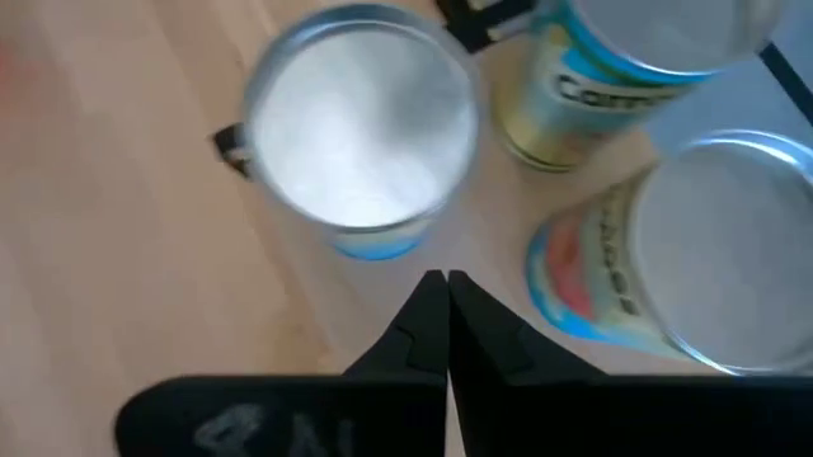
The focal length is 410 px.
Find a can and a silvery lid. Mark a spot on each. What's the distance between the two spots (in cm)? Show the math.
Can: pixel (623, 51), depth ≈ 11.9 cm
Silvery lid: pixel (362, 95), depth ≈ 11.6 cm
Difference in the image plane ≈ 7.7 cm
Depth difference = 11.9 - 11.6 = 0.3 cm
Total distance = √(difference in the image plane² + depth difference²) = √(7.7² + 0.3²) = 7.7 cm
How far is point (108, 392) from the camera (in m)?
0.328
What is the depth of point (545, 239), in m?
0.189
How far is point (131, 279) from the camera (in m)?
0.344
